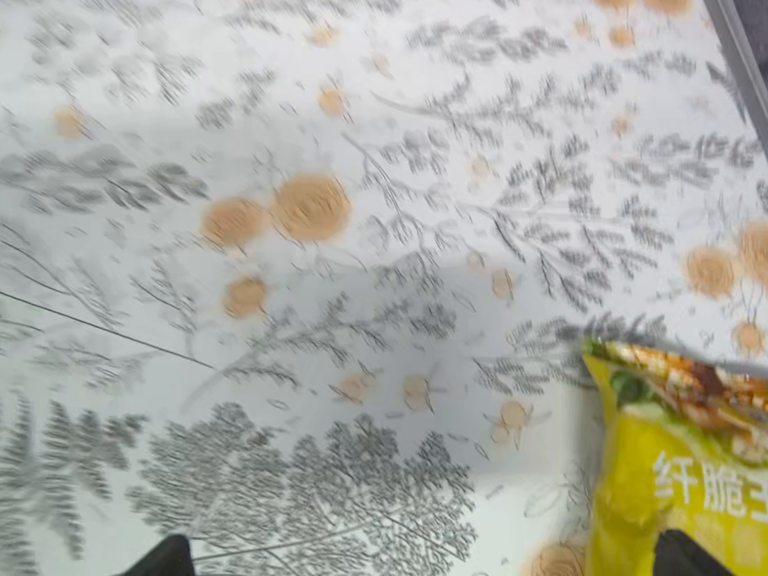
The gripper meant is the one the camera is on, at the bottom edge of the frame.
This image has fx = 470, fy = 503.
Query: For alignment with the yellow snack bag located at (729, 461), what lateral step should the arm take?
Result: Right: 4.7 inches.
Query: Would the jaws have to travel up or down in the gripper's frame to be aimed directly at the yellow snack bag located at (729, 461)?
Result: Down.
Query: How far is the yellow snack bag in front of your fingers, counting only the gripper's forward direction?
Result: 2.9 inches.
